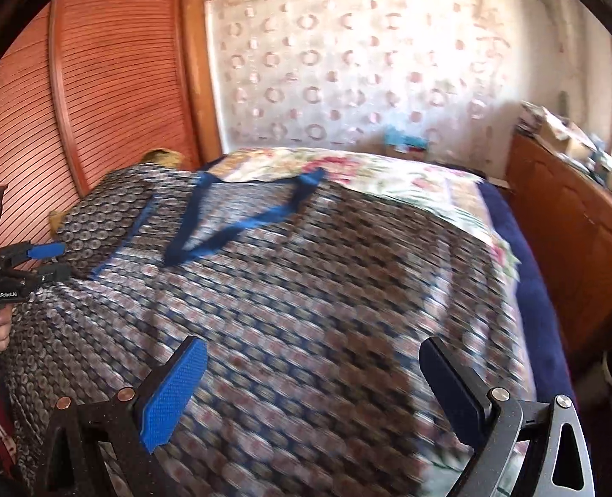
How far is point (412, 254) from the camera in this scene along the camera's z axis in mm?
237

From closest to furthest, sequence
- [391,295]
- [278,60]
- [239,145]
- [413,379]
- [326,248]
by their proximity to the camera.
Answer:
[413,379] < [391,295] < [326,248] < [278,60] < [239,145]

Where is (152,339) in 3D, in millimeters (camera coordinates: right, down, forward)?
(-137, 78, 193)

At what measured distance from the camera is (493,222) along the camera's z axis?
0.782 meters

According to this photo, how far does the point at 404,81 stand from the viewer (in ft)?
4.814

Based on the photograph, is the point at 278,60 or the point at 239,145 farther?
the point at 239,145

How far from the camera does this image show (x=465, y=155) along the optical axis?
1593mm

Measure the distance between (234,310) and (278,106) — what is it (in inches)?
80.30

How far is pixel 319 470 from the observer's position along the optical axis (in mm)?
114

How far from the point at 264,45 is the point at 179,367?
2212 mm

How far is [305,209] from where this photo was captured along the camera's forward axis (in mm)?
320

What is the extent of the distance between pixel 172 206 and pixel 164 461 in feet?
1.187

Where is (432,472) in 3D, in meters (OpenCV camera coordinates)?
(0.075, 0.133, 0.099)

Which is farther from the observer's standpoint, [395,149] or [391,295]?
[395,149]

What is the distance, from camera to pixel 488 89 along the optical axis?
4.033 ft

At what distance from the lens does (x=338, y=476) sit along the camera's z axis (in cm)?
10.9

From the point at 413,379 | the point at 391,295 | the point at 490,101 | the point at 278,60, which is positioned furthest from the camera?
the point at 278,60

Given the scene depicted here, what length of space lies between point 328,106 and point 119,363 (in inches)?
78.83

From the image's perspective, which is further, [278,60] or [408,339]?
[278,60]

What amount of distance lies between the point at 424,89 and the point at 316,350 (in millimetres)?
1929

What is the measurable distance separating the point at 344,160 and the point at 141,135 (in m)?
0.974

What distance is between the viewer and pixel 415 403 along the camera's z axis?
137mm

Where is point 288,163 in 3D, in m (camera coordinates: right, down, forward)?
(-0.089, -0.419, 1.247)
